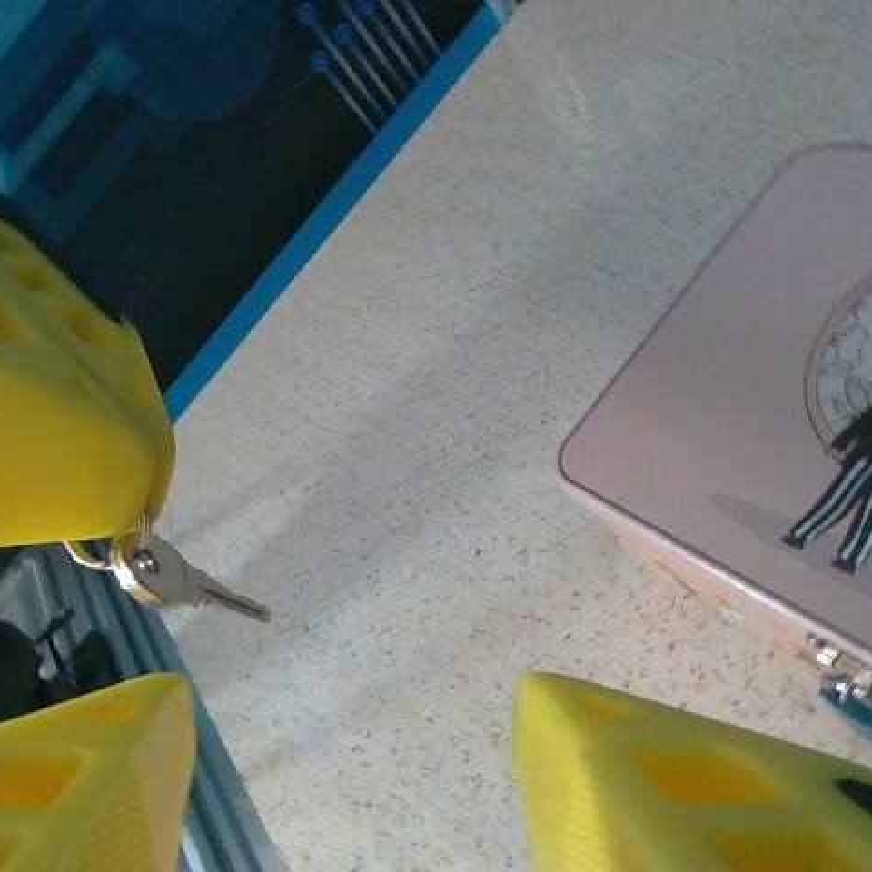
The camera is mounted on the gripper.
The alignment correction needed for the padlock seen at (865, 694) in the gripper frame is 157 millimetres right and 90 millimetres down.
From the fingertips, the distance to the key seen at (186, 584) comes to 32 millimetres.
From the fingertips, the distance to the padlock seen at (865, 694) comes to 202 millimetres.
